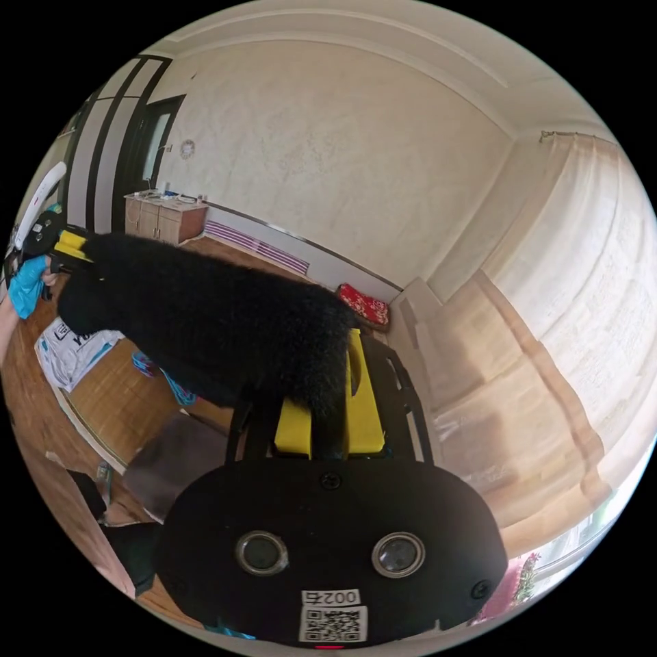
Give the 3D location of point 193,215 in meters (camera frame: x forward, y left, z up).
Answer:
(1.398, 1.355, 1.144)

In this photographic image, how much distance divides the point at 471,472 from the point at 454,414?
271 millimetres

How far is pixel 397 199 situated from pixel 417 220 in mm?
253

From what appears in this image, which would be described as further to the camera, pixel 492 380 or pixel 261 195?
pixel 261 195

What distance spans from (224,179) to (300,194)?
0.834 metres

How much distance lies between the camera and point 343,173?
131.3cm

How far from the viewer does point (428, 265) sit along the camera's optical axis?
1.677 m

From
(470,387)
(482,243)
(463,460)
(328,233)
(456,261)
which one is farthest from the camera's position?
(328,233)

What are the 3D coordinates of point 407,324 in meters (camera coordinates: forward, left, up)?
(1.504, -0.633, 0.061)

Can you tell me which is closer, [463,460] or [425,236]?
[463,460]

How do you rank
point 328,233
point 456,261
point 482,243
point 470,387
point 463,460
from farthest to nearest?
point 328,233 > point 456,261 > point 482,243 > point 470,387 > point 463,460

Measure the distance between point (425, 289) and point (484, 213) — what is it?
926mm

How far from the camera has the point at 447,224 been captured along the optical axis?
1.417m

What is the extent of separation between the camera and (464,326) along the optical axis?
0.921m

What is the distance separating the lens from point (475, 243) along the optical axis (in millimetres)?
1203

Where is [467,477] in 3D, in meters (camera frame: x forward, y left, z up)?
(0.502, -0.534, -0.567)

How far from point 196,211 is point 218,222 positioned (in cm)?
28.7

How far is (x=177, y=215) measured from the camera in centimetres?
124.5

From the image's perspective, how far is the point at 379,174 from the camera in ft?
4.198

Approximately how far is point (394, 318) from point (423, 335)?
0.537 m

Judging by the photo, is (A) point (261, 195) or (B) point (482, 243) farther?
(A) point (261, 195)

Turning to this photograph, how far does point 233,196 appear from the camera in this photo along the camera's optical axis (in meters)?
1.481

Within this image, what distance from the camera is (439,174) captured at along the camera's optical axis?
3.829 feet
